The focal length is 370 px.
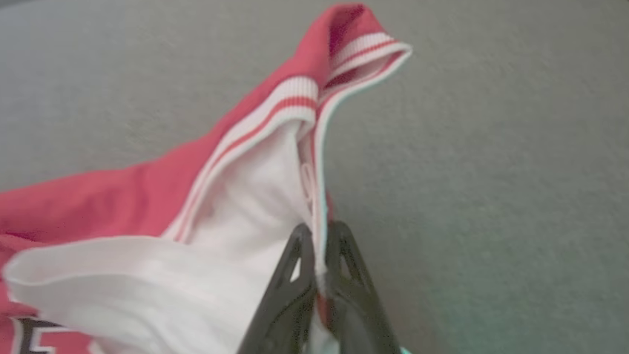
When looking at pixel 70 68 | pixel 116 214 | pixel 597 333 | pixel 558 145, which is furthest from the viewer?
pixel 70 68

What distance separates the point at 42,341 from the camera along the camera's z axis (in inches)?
6.28

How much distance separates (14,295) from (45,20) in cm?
25.7

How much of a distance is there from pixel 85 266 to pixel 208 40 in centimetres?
18.4

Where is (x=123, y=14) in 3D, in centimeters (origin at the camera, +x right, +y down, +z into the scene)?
(-15.2, -12.9, 29.6)

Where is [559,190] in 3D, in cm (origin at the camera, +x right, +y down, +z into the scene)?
(12.6, 0.7, 18.5)

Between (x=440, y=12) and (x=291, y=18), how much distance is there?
0.109 metres

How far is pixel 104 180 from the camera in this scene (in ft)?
0.614

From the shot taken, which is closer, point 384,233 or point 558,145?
point 384,233

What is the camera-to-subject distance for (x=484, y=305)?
15.9 centimetres

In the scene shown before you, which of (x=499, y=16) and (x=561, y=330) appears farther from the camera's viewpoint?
(x=499, y=16)

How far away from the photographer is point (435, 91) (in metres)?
0.228

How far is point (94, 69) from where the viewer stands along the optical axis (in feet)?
0.838

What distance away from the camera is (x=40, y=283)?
140mm

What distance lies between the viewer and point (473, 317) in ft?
0.515

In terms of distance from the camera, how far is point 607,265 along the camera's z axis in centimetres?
16.1

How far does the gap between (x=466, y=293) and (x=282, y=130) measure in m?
0.121

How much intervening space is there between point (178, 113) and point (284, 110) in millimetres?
152

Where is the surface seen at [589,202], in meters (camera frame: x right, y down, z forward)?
(0.138, 0.013, 0.179)

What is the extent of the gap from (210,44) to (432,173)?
0.580ft

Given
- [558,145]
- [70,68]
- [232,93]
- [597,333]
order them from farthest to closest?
[70,68], [232,93], [558,145], [597,333]

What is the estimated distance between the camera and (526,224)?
17.7 centimetres

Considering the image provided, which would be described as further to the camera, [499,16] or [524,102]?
[499,16]
